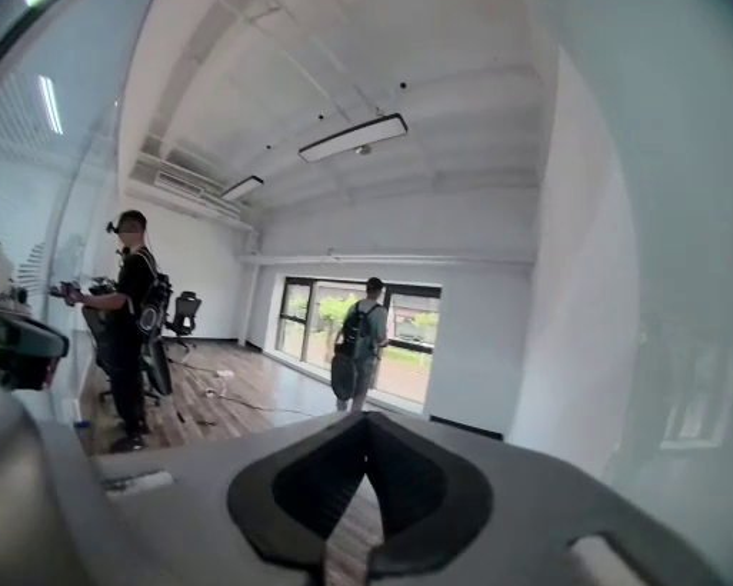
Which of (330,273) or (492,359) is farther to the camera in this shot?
(330,273)

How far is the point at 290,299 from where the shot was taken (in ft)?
14.470

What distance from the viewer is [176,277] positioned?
3.508m

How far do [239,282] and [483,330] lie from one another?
496.7cm

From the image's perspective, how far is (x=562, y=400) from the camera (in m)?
0.741

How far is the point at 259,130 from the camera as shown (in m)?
2.461

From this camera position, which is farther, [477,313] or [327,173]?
[327,173]

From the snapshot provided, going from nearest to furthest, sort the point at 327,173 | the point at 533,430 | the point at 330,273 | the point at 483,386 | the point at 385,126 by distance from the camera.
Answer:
1. the point at 533,430
2. the point at 385,126
3. the point at 483,386
4. the point at 327,173
5. the point at 330,273

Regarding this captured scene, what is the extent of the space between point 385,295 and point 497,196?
209.2 centimetres

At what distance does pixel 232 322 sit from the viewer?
4.474 meters

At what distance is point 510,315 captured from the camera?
2.154 metres

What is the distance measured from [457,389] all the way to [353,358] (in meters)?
1.438

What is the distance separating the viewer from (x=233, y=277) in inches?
178.27

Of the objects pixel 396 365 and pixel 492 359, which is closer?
pixel 492 359

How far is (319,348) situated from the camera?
3.904 m

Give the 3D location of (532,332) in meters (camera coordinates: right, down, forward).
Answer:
(1.598, 0.370, 1.757)

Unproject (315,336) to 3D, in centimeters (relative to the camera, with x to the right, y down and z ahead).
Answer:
(-98.0, 82.7, 399.8)

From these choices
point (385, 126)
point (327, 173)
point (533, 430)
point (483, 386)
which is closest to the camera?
point (533, 430)

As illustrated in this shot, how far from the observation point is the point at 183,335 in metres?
3.032

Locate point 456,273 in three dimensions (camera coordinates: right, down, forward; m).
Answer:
(1.154, -0.252, 2.644)

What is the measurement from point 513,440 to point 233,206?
589.4 centimetres

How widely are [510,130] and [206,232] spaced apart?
5.475 metres

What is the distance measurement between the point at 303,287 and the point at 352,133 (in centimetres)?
308.9
